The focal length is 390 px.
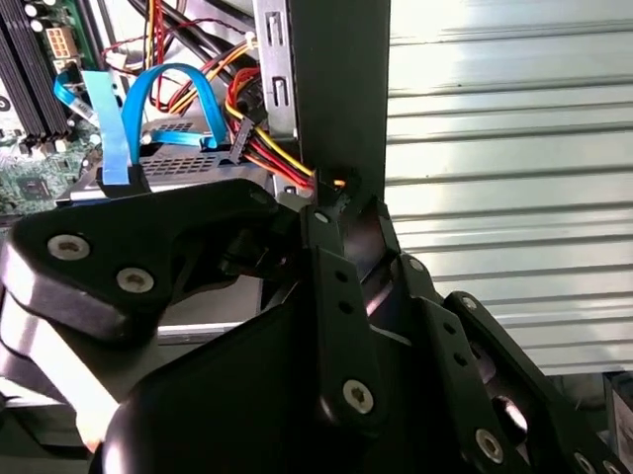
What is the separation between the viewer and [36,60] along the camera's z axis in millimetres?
280

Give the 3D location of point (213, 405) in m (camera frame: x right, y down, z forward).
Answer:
(-0.016, 0.027, 0.061)

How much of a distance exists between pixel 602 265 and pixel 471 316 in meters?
0.413

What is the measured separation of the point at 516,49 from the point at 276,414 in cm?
34.3

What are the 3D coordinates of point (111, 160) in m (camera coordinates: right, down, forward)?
(-0.065, -0.024, 0.125)

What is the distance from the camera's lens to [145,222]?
0.083 meters

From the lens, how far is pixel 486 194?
37.6 cm

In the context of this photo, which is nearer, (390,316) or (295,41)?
(390,316)

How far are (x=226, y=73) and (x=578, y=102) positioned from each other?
293 millimetres

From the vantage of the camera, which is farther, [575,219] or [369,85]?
[575,219]

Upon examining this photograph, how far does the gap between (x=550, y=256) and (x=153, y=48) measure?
0.418 metres

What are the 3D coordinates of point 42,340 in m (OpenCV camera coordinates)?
(-0.049, 0.019, 0.070)

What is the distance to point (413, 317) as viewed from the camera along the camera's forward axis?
0.100 m

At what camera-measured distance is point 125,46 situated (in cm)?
28.8

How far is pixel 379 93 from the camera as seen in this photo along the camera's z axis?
0.152 m

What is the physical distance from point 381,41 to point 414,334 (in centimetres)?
10.6

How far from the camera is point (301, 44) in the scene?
0.143 metres

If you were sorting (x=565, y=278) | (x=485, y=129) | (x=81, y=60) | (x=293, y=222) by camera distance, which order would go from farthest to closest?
(x=565, y=278)
(x=485, y=129)
(x=81, y=60)
(x=293, y=222)

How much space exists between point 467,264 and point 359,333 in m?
0.376

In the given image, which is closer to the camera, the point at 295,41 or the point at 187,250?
the point at 187,250

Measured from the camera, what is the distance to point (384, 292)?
0.396 ft

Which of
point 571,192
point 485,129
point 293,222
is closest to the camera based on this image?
point 293,222

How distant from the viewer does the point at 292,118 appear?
162 millimetres
